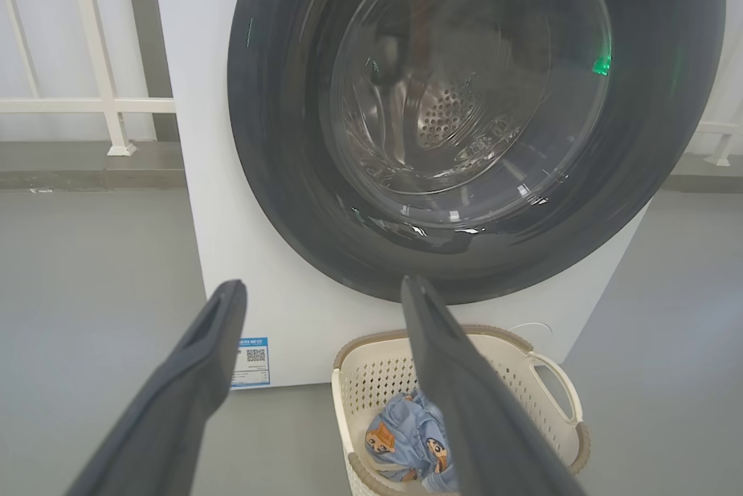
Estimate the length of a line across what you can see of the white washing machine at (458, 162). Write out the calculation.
Actual size ~ 51.8 cm
Edge pixels: (185, 162), (675, 162)
Size in the image = 675 - 185 = 490 px
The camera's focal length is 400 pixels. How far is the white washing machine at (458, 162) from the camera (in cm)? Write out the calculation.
Depth = focal length * actual size / size in the image = 400 * 51.8 / 490 = 42.3 cm
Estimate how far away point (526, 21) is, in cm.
40.3
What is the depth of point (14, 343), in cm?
67.8
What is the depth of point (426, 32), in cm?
40.8
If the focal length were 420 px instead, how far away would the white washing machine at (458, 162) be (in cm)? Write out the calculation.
Depth = focal length * actual size / size in the image = 420 * 51.8 / 490 = 44.4 cm
